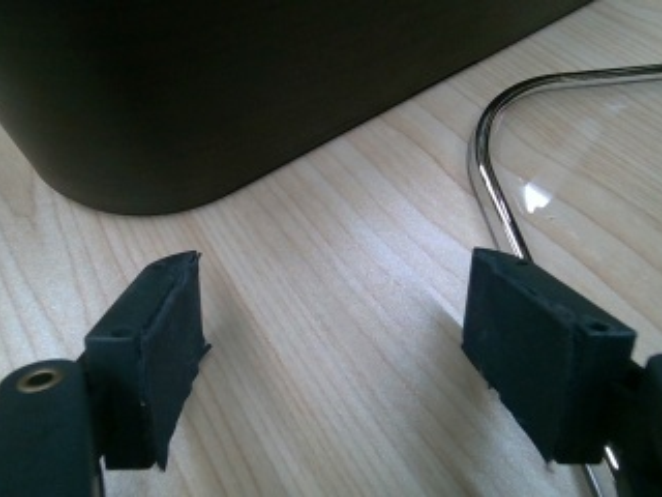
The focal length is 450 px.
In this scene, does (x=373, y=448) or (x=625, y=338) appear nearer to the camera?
(x=625, y=338)

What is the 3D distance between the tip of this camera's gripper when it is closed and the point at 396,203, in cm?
3.0

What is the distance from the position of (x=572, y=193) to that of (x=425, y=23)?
62 millimetres

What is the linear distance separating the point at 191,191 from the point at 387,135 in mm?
63

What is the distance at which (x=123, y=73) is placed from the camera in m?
0.08

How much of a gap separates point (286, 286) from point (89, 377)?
58 mm

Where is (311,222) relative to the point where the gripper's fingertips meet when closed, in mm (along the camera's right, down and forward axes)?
(-5, -13, 9)

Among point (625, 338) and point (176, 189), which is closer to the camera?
point (625, 338)

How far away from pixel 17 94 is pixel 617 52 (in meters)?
0.19

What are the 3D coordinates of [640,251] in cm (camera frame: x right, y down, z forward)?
(8.0, 0.1, 12.3)

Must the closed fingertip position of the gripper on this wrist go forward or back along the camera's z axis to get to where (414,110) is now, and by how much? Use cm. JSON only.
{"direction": "forward", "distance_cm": 3.4}

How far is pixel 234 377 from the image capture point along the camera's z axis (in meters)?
0.10

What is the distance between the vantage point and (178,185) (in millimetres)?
111

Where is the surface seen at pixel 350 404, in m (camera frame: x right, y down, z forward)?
(0.004, 0.034, 0.098)

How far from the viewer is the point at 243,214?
12.2cm

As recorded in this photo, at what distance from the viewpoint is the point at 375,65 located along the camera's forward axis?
12.3 centimetres

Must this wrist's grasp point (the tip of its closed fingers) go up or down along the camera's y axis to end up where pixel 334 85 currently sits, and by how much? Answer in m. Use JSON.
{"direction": "up", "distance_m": 0.049}

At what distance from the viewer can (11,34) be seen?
72 millimetres

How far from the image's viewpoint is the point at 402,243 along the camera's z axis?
12.0 cm

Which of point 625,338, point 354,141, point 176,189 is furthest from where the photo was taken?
point 354,141

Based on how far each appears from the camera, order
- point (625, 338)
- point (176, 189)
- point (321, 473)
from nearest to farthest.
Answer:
point (625, 338) < point (321, 473) < point (176, 189)

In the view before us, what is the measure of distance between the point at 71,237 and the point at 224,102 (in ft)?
0.19

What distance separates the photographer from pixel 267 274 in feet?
0.37

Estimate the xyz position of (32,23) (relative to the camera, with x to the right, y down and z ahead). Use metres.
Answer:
(-0.050, -0.037, 0.070)

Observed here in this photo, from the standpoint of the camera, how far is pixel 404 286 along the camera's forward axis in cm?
11.4

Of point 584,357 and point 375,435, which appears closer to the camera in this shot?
point 584,357

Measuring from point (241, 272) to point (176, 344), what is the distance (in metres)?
0.04
